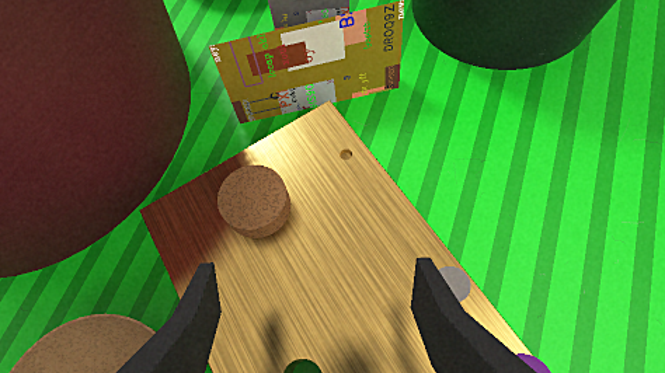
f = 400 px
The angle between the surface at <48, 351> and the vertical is 19 deg.
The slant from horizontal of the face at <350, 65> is 79 deg.
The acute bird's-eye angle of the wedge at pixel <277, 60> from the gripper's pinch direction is 9 deg.
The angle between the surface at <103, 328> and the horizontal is 64 deg.
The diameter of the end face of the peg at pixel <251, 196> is 3cm.
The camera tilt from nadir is 25 deg.
